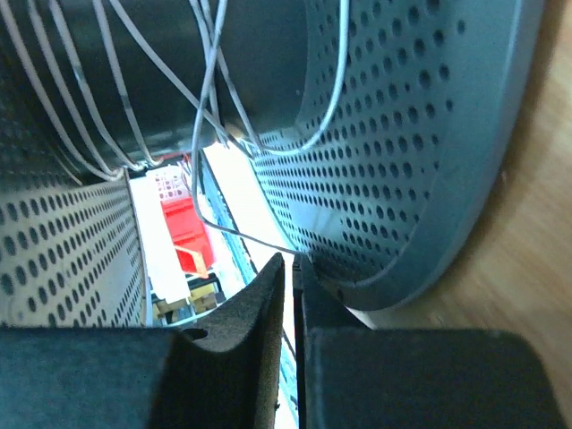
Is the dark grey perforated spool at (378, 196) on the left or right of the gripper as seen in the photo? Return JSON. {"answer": "right"}
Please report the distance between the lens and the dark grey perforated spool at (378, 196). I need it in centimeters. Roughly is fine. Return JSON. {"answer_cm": 9}
